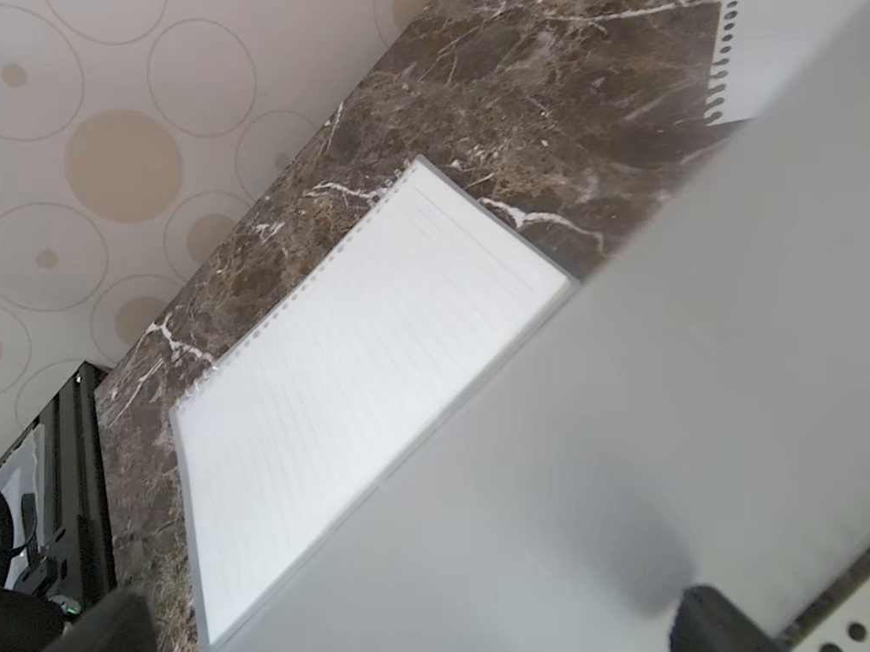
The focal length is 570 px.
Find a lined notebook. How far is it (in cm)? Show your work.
Position in the image: (429, 288)
Endpoints: (189, 529), (497, 220)
Apparent size = √((497 - 189)² + (529 - 220)²) = 436 px
Real size ≈ 26.0 cm
Distance from the camera = focal length × real size / apparent size = 570 × 26.0 / 436 = 34.0 cm
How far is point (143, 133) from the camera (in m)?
0.564
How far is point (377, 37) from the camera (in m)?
0.649
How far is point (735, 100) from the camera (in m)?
0.290
